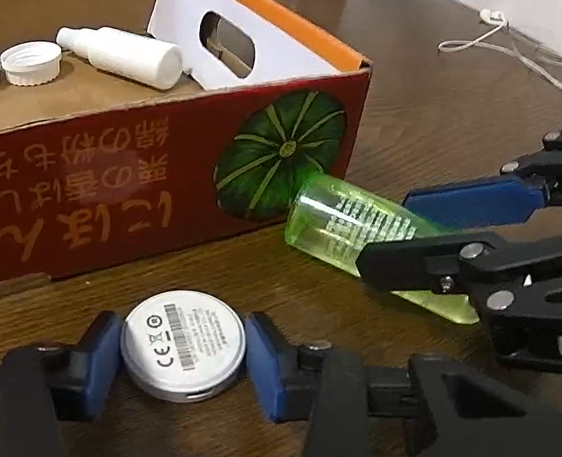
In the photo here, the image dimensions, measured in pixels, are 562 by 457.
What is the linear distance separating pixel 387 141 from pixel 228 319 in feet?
0.59

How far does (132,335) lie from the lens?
149 mm

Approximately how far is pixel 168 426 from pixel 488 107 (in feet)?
1.07

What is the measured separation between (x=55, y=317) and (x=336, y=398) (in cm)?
11.9

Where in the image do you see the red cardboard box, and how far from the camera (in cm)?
(51, 221), 15.8 cm

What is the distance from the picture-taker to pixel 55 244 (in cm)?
16.6

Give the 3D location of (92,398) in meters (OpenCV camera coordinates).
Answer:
(-0.039, 0.037, 0.100)

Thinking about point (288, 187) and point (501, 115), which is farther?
point (501, 115)

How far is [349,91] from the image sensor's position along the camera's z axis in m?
0.19

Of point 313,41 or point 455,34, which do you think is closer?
point 313,41

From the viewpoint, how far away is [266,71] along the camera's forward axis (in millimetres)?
249

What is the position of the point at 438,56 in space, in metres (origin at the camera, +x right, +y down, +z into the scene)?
(0.147, -0.150, 0.430)

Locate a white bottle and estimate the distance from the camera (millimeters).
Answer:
(119, 56), 290 millimeters

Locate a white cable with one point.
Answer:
(545, 63)

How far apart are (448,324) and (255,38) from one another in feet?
0.55

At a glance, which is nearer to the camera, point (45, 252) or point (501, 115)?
point (45, 252)

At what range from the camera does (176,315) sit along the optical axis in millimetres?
157

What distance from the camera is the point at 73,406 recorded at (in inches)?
3.81

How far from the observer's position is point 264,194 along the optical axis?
205mm

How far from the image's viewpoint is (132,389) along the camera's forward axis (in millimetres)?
149

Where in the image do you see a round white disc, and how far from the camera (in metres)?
(183,348), 0.149 metres
